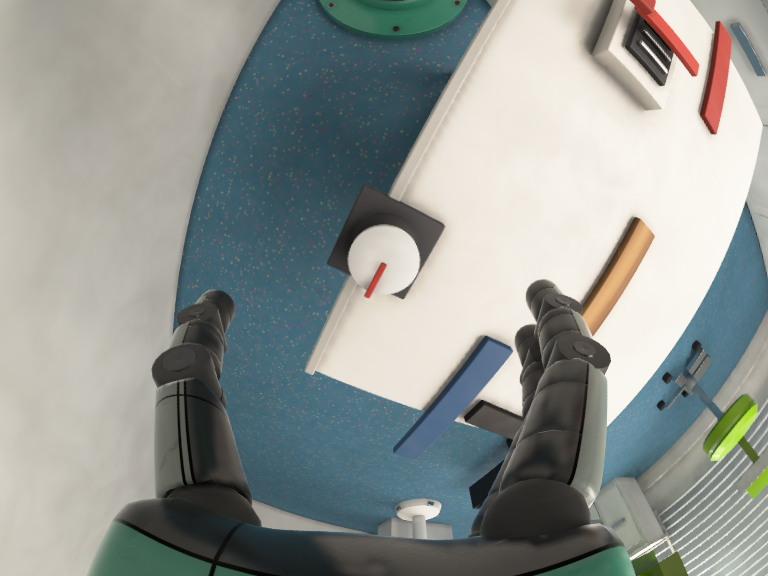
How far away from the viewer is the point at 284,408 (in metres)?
1.414

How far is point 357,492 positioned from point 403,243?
215.1 cm

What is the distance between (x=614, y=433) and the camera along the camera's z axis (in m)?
1.562

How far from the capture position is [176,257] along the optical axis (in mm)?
1048

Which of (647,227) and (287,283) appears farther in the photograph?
(287,283)

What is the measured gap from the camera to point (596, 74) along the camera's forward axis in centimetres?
16.8

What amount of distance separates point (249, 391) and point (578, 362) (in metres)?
1.596

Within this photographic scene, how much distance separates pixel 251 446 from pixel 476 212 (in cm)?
194.6

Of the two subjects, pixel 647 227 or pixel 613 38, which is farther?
pixel 647 227

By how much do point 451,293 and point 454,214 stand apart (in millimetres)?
68

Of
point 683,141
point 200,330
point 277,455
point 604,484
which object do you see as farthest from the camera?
point 604,484

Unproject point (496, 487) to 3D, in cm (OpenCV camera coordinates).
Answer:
(2.8, 5.0, 6.0)

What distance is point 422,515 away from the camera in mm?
1758

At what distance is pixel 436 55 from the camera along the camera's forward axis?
31.17 inches

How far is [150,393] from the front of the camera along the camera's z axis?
1147mm

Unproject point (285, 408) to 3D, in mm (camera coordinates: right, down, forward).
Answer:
(-512, 626, 1413)

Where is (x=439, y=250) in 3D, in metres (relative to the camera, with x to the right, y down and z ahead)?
(0.045, -0.030, 0.238)

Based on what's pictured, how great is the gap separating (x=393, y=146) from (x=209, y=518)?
1.036 meters

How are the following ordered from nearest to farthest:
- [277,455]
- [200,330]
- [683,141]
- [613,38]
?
[200,330], [613,38], [683,141], [277,455]

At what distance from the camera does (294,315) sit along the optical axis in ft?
3.904

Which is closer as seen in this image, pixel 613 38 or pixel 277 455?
pixel 613 38

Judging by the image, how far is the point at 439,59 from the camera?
798 millimetres

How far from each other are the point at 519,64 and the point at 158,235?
114.2 centimetres
